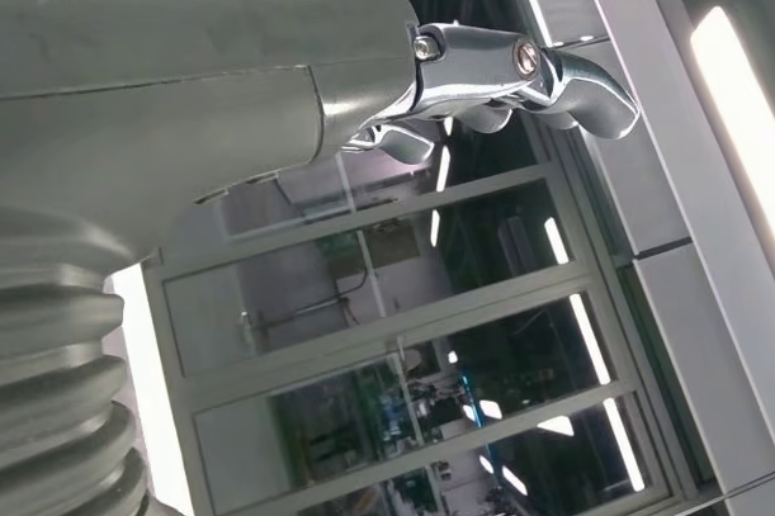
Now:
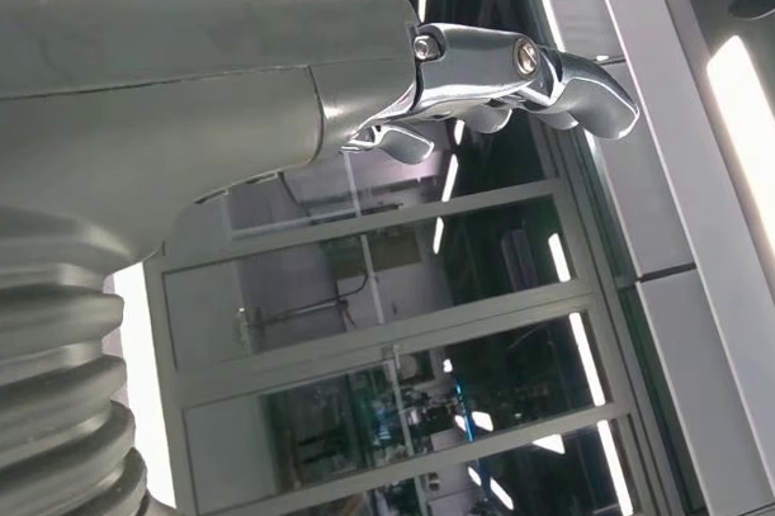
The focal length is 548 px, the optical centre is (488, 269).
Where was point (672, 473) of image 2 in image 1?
[681, 446]
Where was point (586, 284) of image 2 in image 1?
[584, 265]
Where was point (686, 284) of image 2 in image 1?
[684, 258]
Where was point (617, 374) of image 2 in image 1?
[620, 352]
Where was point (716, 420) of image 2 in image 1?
[720, 391]
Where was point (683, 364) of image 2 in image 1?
[684, 338]
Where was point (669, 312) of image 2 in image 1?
[668, 287]
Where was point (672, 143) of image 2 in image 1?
[661, 119]
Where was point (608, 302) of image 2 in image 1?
[607, 281]
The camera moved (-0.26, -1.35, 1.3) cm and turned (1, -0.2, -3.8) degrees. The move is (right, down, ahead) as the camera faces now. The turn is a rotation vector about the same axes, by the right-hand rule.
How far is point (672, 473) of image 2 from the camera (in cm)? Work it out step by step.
Match in image 1: (681, 446)
Lens distortion: small
Corrected for the turn = (681, 446) rotated by (-1, 0.2, 3.8) degrees = (672, 469)
Shift in y = 469 - 473 = -4 px, too small to triangulate
Depth by eye ≈ 248.7 cm
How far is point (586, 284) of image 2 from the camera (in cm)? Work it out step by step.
Match in image 1: (584, 265)
Lens distortion: small
Corrected for the turn = (584, 265) rotated by (-1, 0.2, 3.8) degrees = (586, 281)
Shift in y = 281 - 284 = -3 px, too small to triangulate
Depth by eye ≈ 267.3 cm
